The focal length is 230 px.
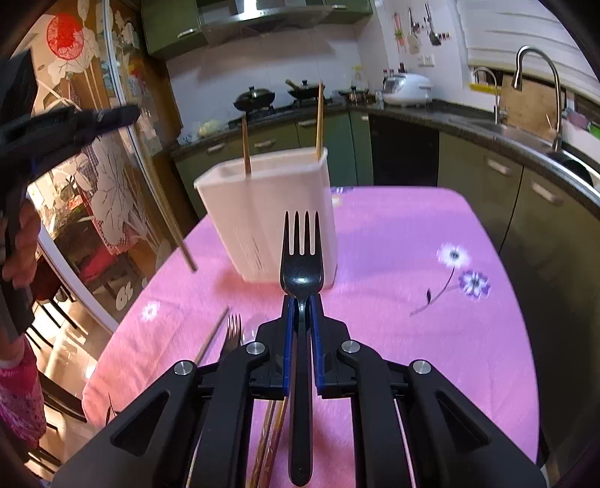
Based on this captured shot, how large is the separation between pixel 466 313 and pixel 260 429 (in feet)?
0.831

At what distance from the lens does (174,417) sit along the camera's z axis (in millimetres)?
46

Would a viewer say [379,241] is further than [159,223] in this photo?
No

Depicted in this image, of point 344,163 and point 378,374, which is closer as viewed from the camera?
point 378,374

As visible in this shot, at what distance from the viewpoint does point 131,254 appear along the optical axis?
765mm

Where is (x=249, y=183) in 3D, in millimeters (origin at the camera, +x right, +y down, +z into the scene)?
(-45, -61, 211)

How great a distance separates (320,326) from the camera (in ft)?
0.317

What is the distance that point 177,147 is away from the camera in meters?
1.410

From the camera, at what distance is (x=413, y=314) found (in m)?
0.230

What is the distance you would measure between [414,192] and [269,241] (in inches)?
13.64

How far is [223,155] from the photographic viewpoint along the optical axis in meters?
1.436

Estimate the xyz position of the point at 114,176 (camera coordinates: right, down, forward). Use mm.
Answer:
(-766, -295, 709)

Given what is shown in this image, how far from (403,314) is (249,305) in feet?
0.630

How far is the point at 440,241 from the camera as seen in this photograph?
1.013 ft

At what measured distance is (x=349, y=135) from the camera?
153.8 cm

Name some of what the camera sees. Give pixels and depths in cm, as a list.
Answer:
- white holder [262,217]: 23.7 cm

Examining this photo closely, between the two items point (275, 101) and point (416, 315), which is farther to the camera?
point (275, 101)

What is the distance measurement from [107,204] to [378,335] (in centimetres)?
94.8
